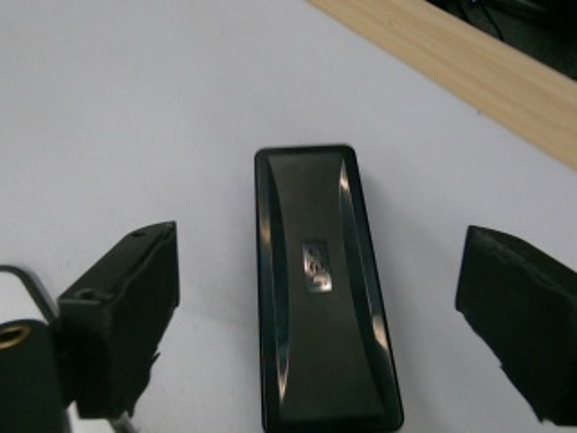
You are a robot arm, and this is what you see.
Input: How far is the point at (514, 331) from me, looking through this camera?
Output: It's roughly 80 millimeters from the lens.
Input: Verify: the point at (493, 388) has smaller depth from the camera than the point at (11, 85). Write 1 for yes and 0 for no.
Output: 1
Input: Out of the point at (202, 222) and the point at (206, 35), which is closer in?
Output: The nearer one is the point at (202, 222).
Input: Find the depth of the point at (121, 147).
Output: Maybe 225 millimeters.
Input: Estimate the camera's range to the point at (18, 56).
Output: Depth: 265 millimeters.
